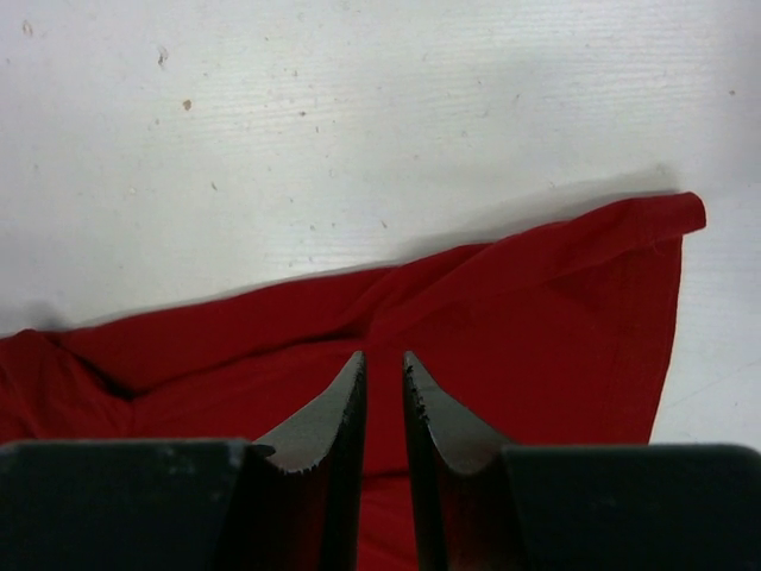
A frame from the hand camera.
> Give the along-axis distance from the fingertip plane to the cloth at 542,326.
0.070 m
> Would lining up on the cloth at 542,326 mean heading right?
yes
